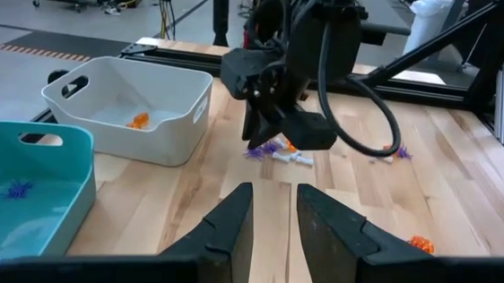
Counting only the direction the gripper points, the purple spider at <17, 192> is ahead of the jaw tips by 0.190 m.
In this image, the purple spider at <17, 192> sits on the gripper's left.
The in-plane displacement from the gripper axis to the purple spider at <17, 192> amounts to 0.274 m to the left and 0.107 m down.
